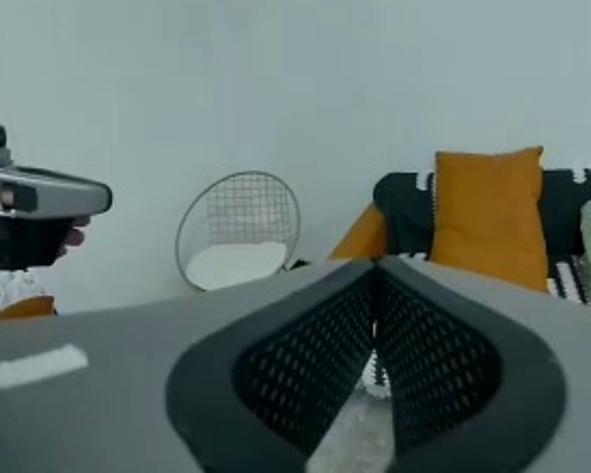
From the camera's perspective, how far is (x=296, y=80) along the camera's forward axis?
156.2cm

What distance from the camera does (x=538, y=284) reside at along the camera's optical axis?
1.027 m

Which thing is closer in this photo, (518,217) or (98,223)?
(518,217)

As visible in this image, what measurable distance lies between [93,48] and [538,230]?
1991mm

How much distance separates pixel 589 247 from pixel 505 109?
678 mm

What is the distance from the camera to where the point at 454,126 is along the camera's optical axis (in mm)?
1285

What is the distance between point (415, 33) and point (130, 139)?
1400mm

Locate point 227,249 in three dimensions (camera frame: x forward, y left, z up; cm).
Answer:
(179.4, 34.8, -7.2)

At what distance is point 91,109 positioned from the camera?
1289 mm

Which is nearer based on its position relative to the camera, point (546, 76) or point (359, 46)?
point (546, 76)

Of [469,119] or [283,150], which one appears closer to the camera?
[469,119]

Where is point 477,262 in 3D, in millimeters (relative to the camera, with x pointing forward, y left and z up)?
(1145, -664, -136)

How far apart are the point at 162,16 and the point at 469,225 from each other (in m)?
1.767

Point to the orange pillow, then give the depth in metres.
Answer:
(488,214), 1.146 metres

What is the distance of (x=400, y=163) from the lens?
4.991 ft

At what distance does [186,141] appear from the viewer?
1723 mm

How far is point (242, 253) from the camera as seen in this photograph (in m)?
1.725

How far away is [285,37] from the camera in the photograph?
146.1 centimetres
